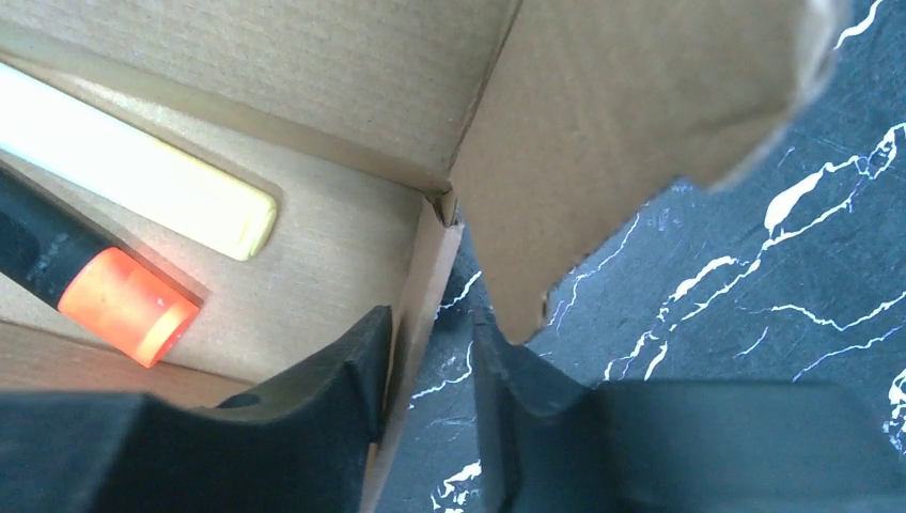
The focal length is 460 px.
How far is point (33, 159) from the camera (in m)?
0.140
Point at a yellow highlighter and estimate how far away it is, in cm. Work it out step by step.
Location: (58, 133)
Opposite edges: (110, 200), (143, 131)
Size in the image = sqrt((143 - 110)^2 + (200 - 131)^2) = 76 px
Physical size: about 2.4 cm
Depth = focal length * physical size / size in the image = 460 * 2.4 / 76 = 14.5 cm
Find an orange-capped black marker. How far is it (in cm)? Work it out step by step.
Location: (61, 259)
Opposite edges: (49, 304), (100, 235)
Size in the image = sqrt((100 - 49)^2 + (304 - 235)^2) = 86 px
Physical size: about 2.5 cm
Depth = focal length * physical size / size in the image = 460 * 2.5 / 86 = 13.4 cm
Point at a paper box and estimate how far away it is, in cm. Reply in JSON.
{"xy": [391, 88], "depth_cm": 14.3}
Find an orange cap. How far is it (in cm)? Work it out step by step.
Location: (118, 299)
Opposite edges: (104, 339), (152, 273)
Size in the image = sqrt((152 - 104)^2 + (339 - 273)^2) = 82 px
Physical size: about 2.5 cm
Depth = focal length * physical size / size in the image = 460 * 2.5 / 82 = 14.0 cm
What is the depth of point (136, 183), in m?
0.142
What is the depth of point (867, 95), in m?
0.161
